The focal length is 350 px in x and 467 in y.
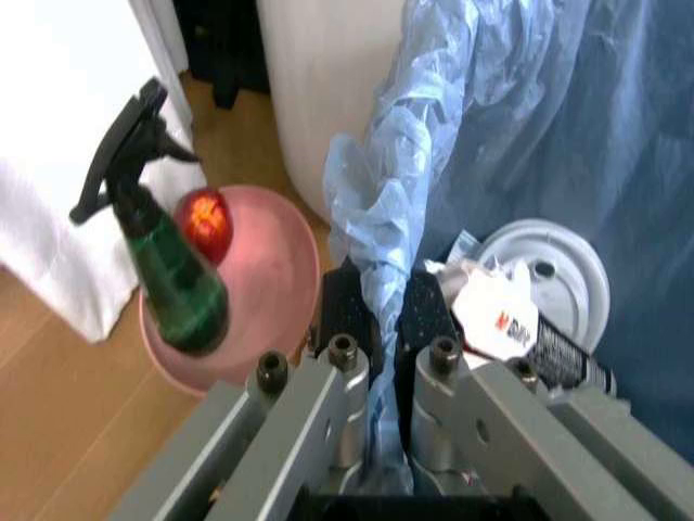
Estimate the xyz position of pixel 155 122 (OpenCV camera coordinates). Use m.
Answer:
(-0.146, -0.081, 0.269)

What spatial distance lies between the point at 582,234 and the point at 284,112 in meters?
0.312

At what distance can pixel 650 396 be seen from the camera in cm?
21.9

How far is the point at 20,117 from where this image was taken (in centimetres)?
27.7

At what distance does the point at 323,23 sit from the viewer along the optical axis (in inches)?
11.66

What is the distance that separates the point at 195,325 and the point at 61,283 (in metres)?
0.133

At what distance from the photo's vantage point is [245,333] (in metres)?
0.419

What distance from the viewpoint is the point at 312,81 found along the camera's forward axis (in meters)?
0.344

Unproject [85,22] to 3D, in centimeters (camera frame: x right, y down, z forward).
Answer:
(-20.6, -14.3, 27.6)

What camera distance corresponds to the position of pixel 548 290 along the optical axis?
0.236m

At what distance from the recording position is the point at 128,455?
0.369 meters

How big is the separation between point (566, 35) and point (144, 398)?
1.460 feet

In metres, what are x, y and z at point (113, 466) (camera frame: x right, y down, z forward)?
(-0.243, 0.160, 0.365)

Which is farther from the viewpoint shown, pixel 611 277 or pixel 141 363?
pixel 141 363

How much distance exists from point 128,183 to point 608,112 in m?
0.320

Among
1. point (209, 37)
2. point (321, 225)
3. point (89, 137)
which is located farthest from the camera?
point (209, 37)

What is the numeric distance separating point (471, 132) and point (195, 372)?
0.337 m

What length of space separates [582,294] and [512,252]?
49 mm

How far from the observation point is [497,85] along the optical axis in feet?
0.573

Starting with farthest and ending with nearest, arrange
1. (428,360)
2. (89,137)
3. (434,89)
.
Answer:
(89,137) > (434,89) > (428,360)

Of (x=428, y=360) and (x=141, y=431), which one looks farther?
(x=141, y=431)

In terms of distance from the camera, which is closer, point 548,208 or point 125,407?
point 548,208

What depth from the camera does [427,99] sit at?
0.116 meters
